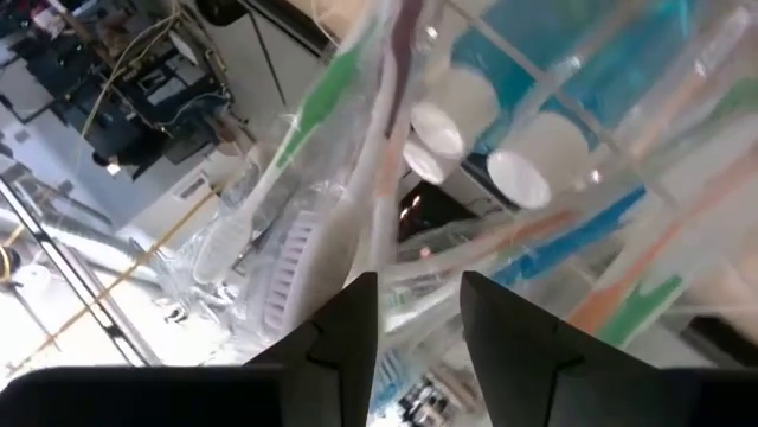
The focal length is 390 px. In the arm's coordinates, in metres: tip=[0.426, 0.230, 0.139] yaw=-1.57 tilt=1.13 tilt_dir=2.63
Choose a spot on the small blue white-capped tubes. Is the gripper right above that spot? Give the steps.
Small blue white-capped tubes: at (585, 89)
Spot straight below the gripper: (506, 195)
Gap right in the picture ≈ -0.004 m
Gap up in the picture ≈ 0.018 m
Picture right, in the arm's axes = (cos(yaw), sin(yaw)) = (cos(-1.57), sin(-1.57)) = (0.001, -1.000)
Picture up, in the arm's axes = (-sin(yaw), cos(yaw)) = (1.000, 0.001)
Move = gap right × picture right + gap up × picture up = -0.004 × (0.001, -1.000) + 0.018 × (1.000, 0.001) = (0.018, 0.004) m
Goal = tip + move = (0.426, 0.230) + (0.018, 0.004) = (0.444, 0.234) m
Distance to move = √(0.018² + 0.004²) = 0.018 m
Lined up (within 0.02 m)? 0.018 < 0.02, so yes
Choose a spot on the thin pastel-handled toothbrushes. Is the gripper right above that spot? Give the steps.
Thin pastel-handled toothbrushes: at (338, 82)
Spot straight below the gripper: (506, 195)
Gap right in the picture ≈ -0.073 m
Gap up in the picture ≈ -0.011 m (measured in the arm's xy plane; from this camera angle, the point appears above the landing spot)
Picture right, in the arm's axes = (cos(yaw), sin(yaw)) = (cos(-1.57), sin(-1.57)) = (0.001, -1.000)
Picture up, in the arm's axes = (-sin(yaw), cos(yaw)) = (1.000, 0.001)
Move = gap right × picture right + gap up × picture up = -0.073 × (0.001, -1.000) + (-0.011) × (1.000, 0.001) = (-0.011, 0.073) m
Goal = tip + move = (0.426, 0.230) + (-0.011, 0.073) = (0.415, 0.303) m
Distance to move = √((-0.011)² + 0.073²) = 0.074 m
Lined up (within 0.02 m)? 0.074 ≥ 0.02, so no
